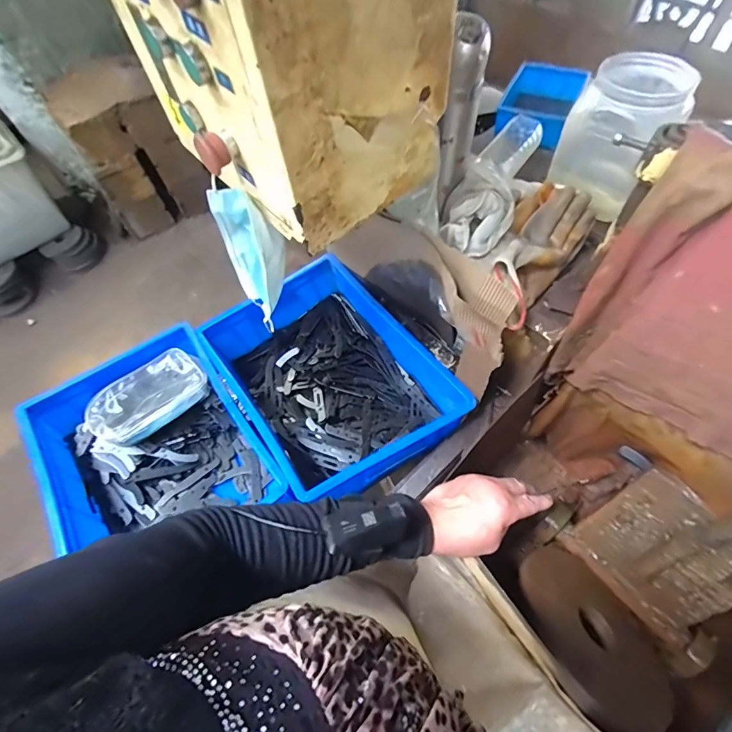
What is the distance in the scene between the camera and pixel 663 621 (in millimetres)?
507

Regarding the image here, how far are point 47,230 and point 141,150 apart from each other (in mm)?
486

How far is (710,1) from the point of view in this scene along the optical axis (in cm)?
163.6

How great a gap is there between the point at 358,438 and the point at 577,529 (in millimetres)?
348

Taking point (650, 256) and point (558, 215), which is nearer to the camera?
point (650, 256)

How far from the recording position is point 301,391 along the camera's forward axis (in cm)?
76.2

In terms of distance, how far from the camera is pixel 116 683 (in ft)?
0.57

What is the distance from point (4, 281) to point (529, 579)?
2085mm

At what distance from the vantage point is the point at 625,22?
189.1cm

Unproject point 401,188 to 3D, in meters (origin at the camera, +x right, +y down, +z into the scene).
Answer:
(0.041, -0.202, 0.464)

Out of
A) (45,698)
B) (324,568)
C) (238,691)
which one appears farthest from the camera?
(324,568)

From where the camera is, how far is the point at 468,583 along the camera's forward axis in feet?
1.74

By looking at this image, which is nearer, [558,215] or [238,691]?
[238,691]

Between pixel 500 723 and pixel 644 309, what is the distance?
1.617 ft

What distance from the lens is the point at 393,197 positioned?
1.524 ft

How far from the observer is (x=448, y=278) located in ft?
1.73

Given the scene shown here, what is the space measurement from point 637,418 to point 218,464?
0.63 m

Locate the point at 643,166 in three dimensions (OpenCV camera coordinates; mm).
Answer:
(275, -197, 404)

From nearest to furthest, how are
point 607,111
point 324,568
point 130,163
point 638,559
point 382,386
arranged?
point 324,568
point 638,559
point 607,111
point 382,386
point 130,163

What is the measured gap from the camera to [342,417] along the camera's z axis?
728mm

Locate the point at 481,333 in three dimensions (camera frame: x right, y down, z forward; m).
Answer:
(0.150, -0.042, 0.526)

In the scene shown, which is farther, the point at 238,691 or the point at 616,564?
the point at 616,564

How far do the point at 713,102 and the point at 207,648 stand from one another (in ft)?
8.67
